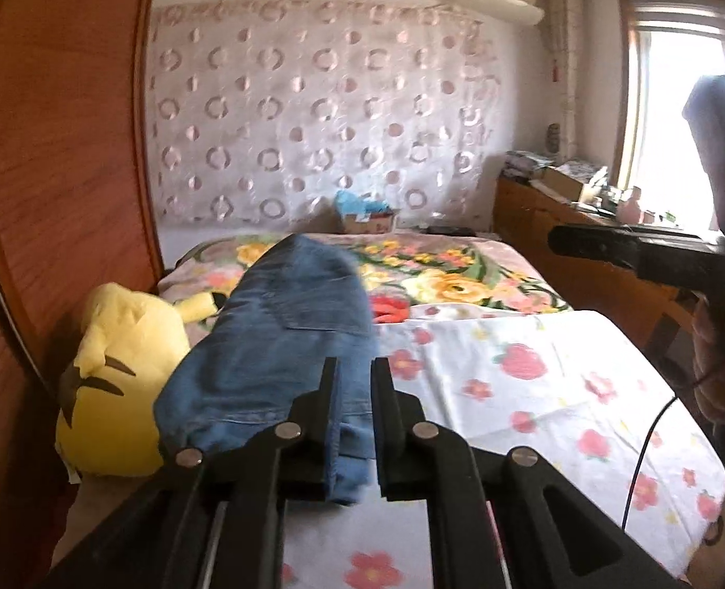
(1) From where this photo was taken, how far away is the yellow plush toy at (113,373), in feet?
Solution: Depth: 1.3 feet.
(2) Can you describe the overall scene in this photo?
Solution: This is a bedroom seen from behind a pair of black gripper jaws, with a piece of blue denim and a yellow plush toy on or beside a bed. The bedding has flower patterns, and a patterned curtain hangs across the back wall. A wooden cabinet with assorted items on top stands by a bright window on the right.
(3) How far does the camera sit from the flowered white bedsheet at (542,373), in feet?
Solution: Depth: 1.3 feet.
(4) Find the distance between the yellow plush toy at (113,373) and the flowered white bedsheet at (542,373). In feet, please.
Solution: My estimate is 2.1 feet.
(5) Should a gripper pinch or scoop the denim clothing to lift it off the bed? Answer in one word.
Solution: Pinch
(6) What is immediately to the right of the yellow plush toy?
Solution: A piece of blue denim clothing is immediately to its right.
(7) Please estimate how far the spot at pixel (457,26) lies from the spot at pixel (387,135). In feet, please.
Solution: Close to 3.1 feet.
